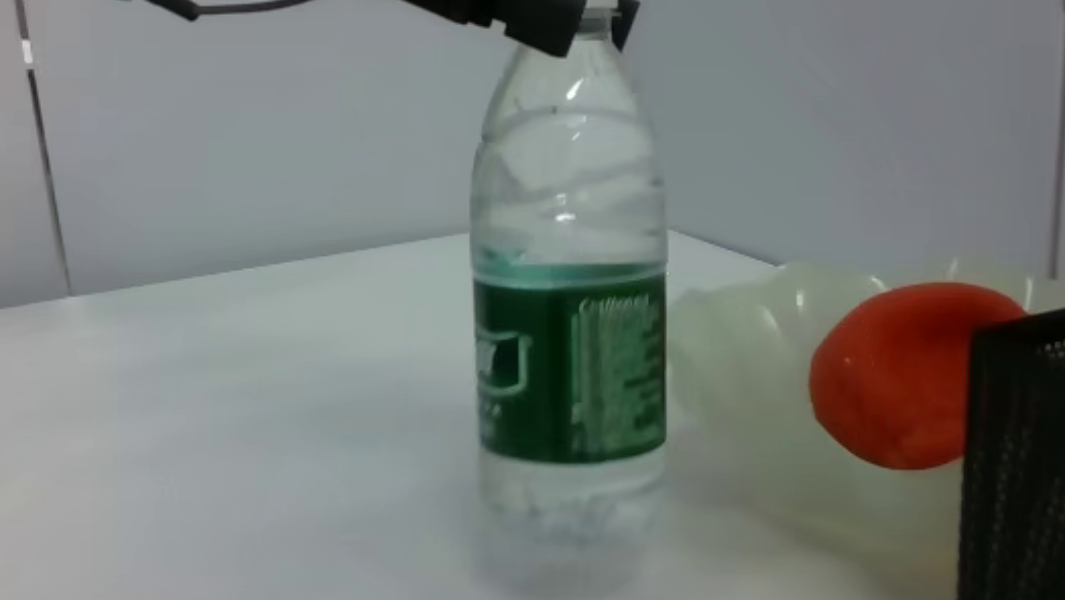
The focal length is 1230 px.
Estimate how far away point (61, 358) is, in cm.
68.0
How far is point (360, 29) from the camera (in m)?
0.857
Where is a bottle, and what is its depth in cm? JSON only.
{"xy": [572, 232], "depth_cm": 38.3}
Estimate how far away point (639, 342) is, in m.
0.396
